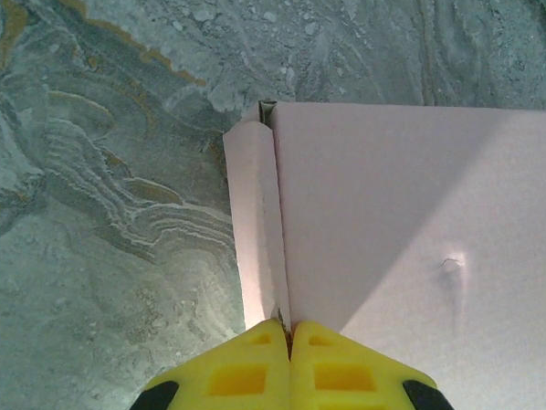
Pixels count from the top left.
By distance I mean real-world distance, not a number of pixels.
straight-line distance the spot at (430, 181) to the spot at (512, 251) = 46 mm
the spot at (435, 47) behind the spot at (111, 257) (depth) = 53 mm
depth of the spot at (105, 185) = 100 mm
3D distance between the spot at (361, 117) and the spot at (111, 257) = 81 mm
